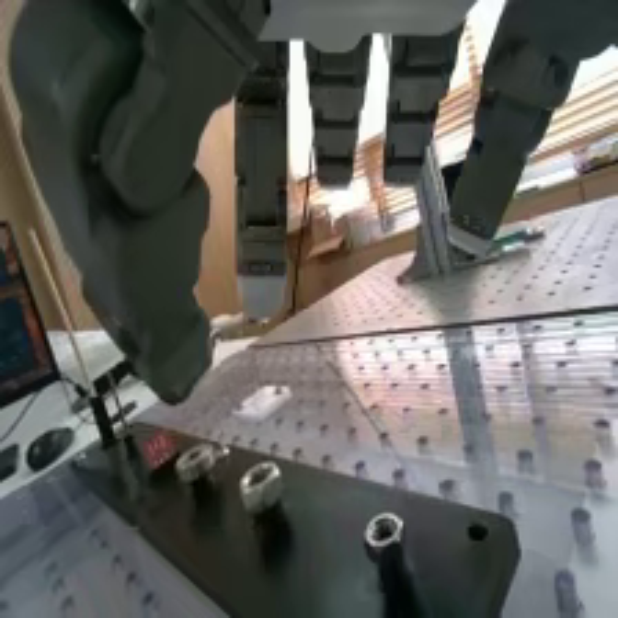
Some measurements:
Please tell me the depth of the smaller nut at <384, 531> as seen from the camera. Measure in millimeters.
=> approximately 126 mm
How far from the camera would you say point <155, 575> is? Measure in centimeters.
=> approximately 18.3 cm
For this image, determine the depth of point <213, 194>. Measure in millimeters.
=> approximately 3032 mm
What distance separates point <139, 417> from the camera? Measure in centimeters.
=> approximately 45.1 cm
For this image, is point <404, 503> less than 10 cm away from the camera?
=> no
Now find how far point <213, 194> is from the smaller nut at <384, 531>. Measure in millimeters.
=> approximately 3109 mm
